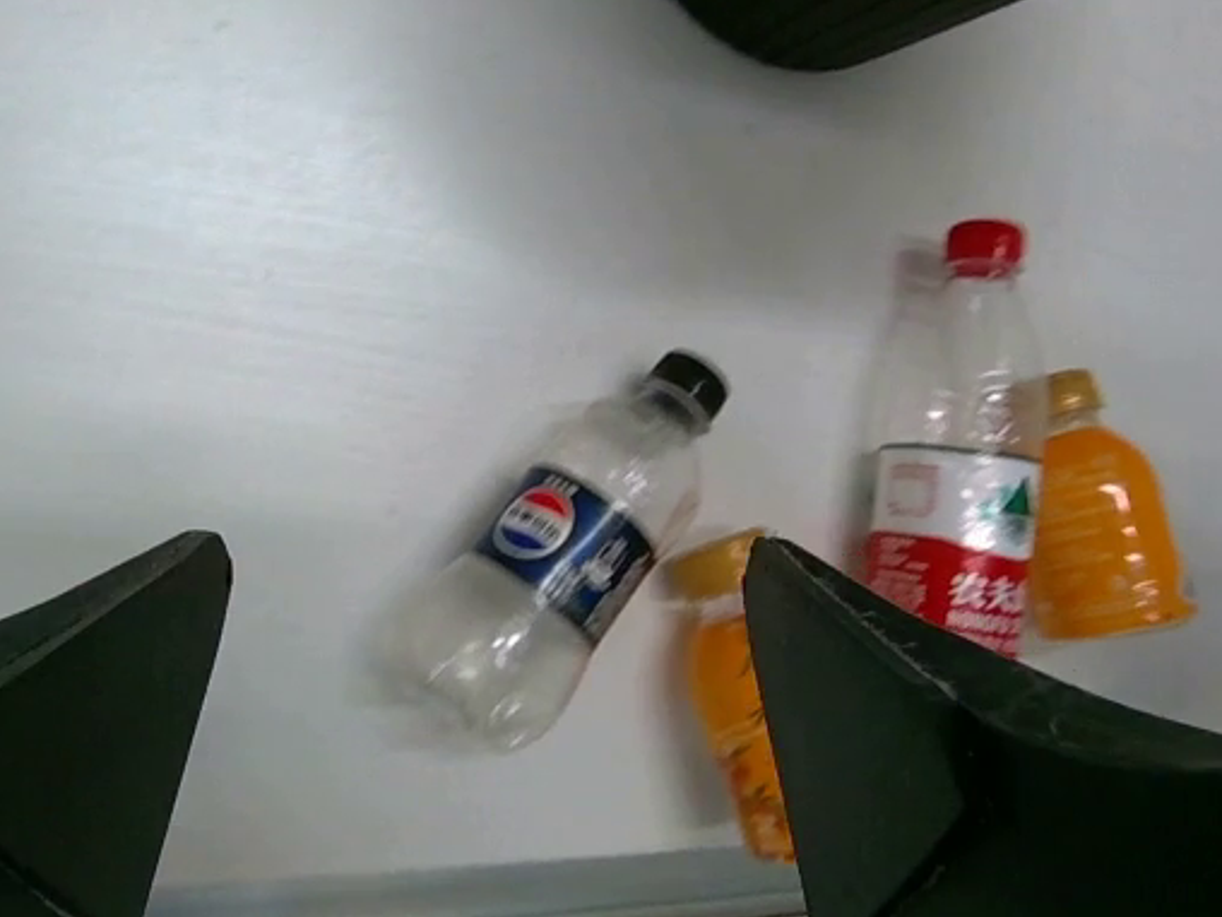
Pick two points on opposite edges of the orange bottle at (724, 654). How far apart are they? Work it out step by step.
True span ≈ 10.6 cm
Endpoints: (714, 543), (741, 830)
Apparent span = √((741 − 714)² + (830 − 543)²) = 288 px
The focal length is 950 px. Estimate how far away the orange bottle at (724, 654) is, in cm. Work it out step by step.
Distance from the camera = focal length × true span ÷ apparent span = 950 × 10.6 ÷ 288 = 35.0 cm
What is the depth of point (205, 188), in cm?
31.5
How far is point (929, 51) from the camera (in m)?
0.427
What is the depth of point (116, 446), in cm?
30.6
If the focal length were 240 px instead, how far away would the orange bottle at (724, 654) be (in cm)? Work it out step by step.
Distance from the camera = focal length × true span ÷ apparent span = 240 × 10.6 ÷ 288 = 8.8 cm
